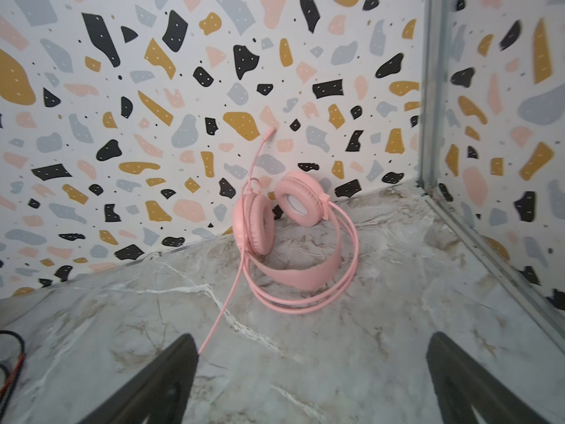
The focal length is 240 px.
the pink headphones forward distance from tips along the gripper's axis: 317 mm
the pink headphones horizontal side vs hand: Left
